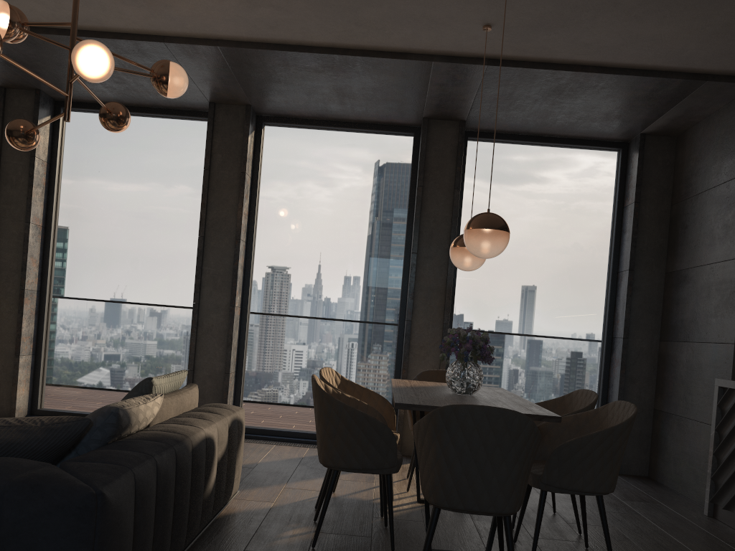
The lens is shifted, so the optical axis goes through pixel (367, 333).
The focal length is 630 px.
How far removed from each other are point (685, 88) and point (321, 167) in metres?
3.06

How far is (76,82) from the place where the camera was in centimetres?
544

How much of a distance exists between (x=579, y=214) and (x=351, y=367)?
100 inches

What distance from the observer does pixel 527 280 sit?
5892mm

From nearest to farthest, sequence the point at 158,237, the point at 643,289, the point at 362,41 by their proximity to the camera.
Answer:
the point at 362,41 → the point at 643,289 → the point at 158,237

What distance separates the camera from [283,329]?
19.5ft

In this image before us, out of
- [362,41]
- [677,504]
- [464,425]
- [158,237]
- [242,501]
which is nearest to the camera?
[464,425]

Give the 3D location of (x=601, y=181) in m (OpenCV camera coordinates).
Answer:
(2.16, -1.41, 5.87)

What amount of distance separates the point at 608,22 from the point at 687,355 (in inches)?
104

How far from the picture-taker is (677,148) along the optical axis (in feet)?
18.2

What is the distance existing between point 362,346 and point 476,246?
283cm

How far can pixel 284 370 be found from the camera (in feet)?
19.5

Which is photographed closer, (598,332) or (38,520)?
(38,520)

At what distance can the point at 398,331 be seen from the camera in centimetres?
588

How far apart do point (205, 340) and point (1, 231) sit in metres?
2.10

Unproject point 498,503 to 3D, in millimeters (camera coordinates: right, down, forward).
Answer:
(525, 680, 2541)

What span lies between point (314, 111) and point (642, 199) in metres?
3.01

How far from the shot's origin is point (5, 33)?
3014mm

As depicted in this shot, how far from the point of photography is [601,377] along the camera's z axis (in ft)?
19.3

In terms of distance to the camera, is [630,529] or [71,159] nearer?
[630,529]

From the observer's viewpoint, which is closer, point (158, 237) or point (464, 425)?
point (464, 425)

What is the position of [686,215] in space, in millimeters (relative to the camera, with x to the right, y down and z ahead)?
(2657, -983, 5280)

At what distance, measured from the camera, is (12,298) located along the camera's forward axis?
5.74 m
